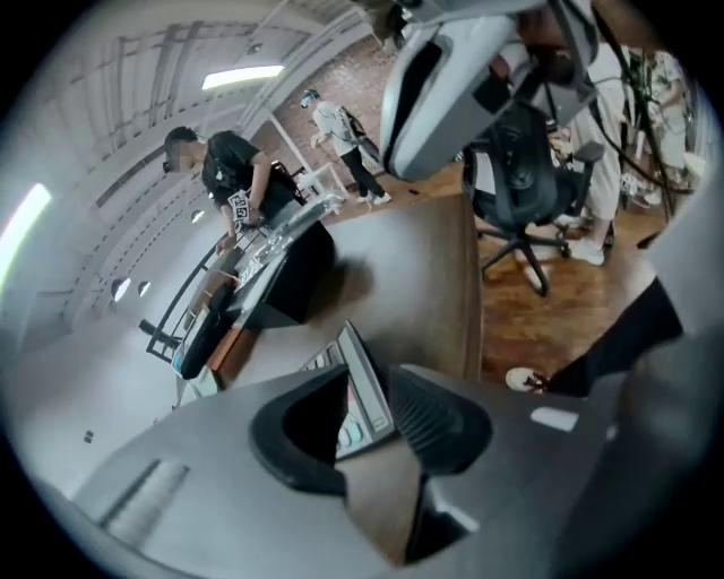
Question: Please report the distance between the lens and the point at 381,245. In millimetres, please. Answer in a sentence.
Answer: The distance between the lens and the point at 381,245 is 322 mm.

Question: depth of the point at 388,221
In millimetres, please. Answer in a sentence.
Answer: The estimated depth of the point at 388,221 from the camera is 367 mm.

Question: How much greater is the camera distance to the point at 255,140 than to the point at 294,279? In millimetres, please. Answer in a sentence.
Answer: The extra depth of the point at 255,140 over the point at 294,279 is 2408 mm.

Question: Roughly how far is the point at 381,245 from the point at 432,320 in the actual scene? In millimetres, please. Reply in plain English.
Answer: Straight-line distance, the point at 381,245 to the point at 432,320: 185 mm.

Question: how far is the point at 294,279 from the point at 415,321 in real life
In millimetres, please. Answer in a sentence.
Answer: Between the point at 415,321 and the point at 294,279, the distance is 230 mm.

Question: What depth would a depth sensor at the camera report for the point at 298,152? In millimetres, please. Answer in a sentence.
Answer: The range from the camera to the point at 298,152 is 2944 mm.

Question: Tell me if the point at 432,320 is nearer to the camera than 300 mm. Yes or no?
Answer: Yes

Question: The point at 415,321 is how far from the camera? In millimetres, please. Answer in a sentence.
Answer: The picture puts the point at 415,321 at a depth of 196 mm.

